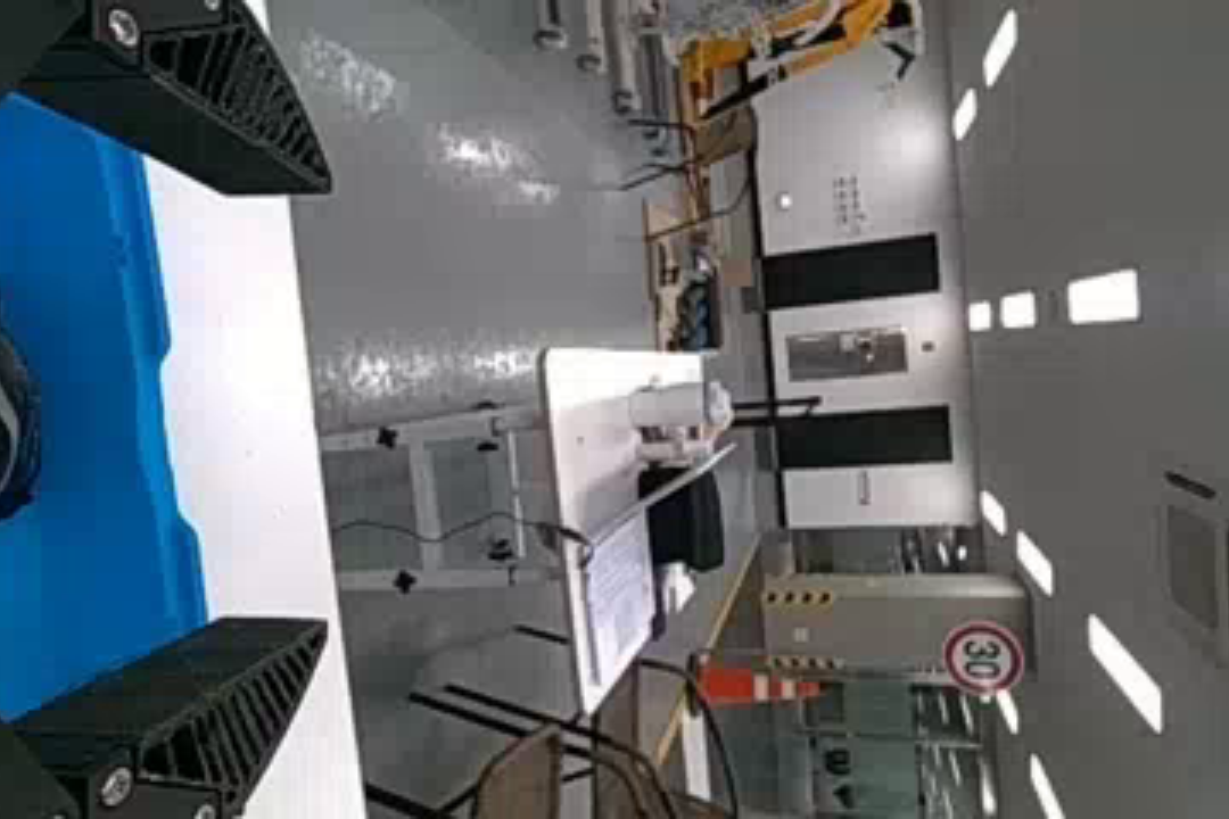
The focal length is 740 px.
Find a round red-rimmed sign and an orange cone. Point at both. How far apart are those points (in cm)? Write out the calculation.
Round red-rimmed sign: at (981, 646), depth ≈ 444.2 cm
Orange cone: at (735, 687), depth ≈ 471.0 cm
Gap in the image plane ≈ 148.2 cm
Depth gap = 471.0 − 444.2 = 26.8 cm
Distance = √(gap in the image plane² + depth gap²) = √(148.2² + 26.8²) = 150.6 cm
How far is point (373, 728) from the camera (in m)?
1.758
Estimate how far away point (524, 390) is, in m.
2.816
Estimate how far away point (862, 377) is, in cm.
904.9
